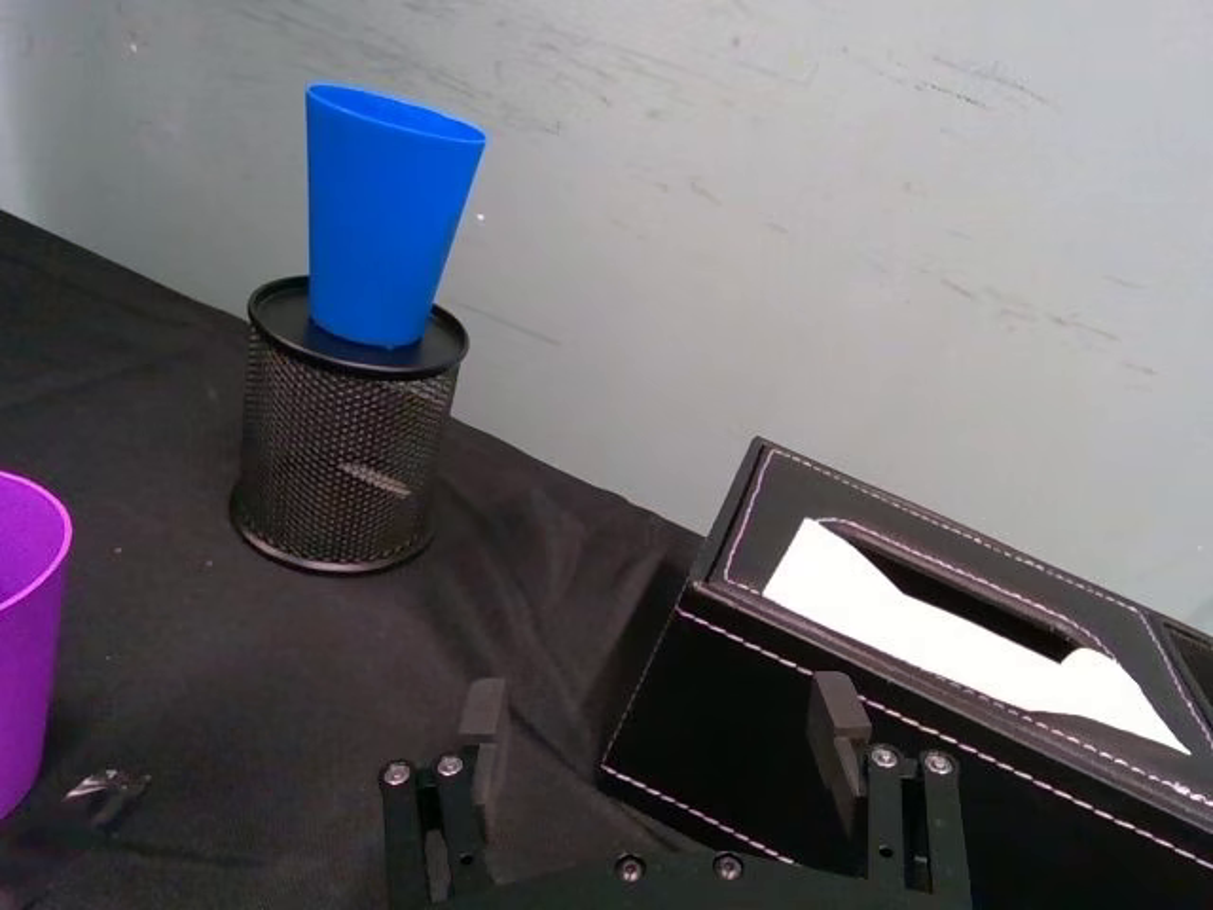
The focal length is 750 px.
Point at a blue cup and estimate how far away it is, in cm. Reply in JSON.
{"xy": [393, 162], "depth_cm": 24.2}
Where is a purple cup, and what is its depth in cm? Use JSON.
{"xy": [35, 526], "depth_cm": 18.9}
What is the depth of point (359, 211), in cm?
25.3
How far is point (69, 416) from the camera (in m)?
0.341
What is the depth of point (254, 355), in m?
0.276
